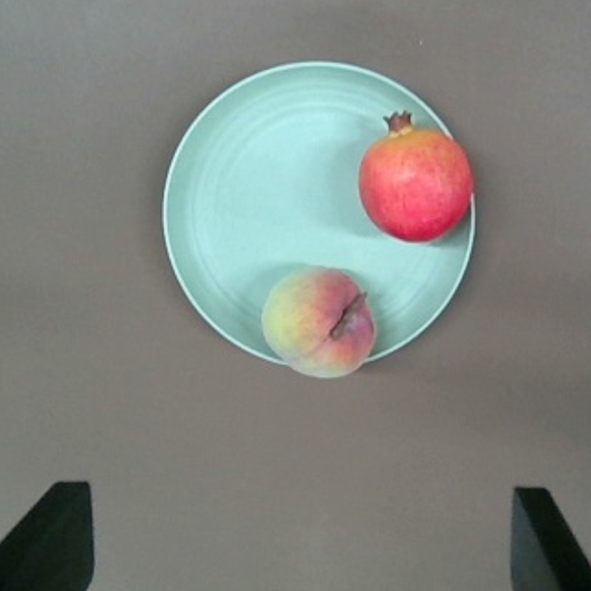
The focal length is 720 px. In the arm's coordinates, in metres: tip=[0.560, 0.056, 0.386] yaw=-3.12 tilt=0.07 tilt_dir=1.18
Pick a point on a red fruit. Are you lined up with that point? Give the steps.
Red fruit: pixel (417, 183)
Where the gripper would land: (350, 231)
Error right in the picture ≈ 0.044 m
Error up in the picture ≈ 0.043 m
Picture right, in the arm's axes = (cos(yaw), sin(yaw)) = (cos(-3.12), sin(-3.12)) = (-1.000, -0.022)
Picture up, in the arm's axes = (-sin(yaw), cos(yaw)) = (0.022, -1.000)
Move = error right × picture right + error up × picture up = 0.044 × (-1.000, -0.022) + 0.043 × (0.022, -1.000) = (-0.043, -0.044) m
New position = tip + move = (0.560, 0.056) + (-0.043, -0.044) = (0.517, 0.012) m
Distance to move = √((-0.043)² + (-0.044)²) = 0.062 m
Lined up (within 0.02 m)? 0.062 ≥ 0.02, so no
